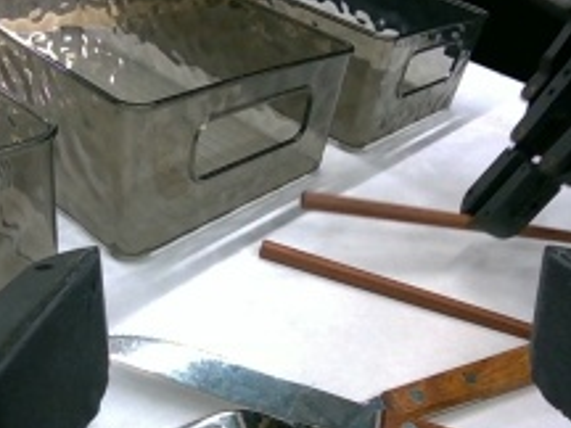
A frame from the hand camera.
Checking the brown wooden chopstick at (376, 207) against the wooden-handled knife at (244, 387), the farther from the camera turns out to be the brown wooden chopstick.
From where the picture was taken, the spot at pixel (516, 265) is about 309 millimeters away.
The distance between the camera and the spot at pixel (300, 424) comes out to 188 millimeters.
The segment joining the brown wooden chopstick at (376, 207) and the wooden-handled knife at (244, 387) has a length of 137 millimeters.
